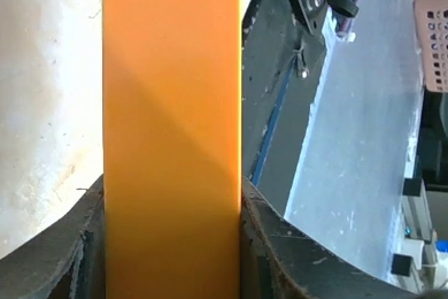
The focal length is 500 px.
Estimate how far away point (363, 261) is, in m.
0.559
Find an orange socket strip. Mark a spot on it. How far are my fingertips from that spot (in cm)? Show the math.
Where the fingertips would meet: at (174, 188), depth ≈ 14.9 cm
Orange socket strip: at (171, 54), depth ≈ 10.9 cm
Forward = object depth - fingertip depth = 10.9 - 14.9 = -4.0 cm
Right of the fingertips ≈ -0.1 cm
Down from the fingertips ≈ -3.4 cm
Straight-line distance = √(forward² + right² + down²) = √((-4.0)² + (-0.1)² + (-3.4)²) = 5.3 cm
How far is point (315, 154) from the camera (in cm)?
40.8
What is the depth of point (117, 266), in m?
0.110
